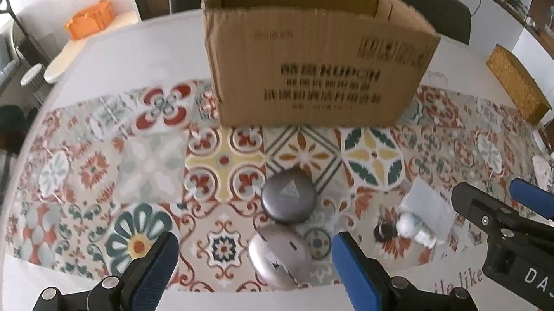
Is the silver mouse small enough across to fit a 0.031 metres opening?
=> Nope
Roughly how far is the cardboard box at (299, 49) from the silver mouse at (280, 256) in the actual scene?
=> 0.173 metres
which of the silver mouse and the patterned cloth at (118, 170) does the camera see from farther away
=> The patterned cloth
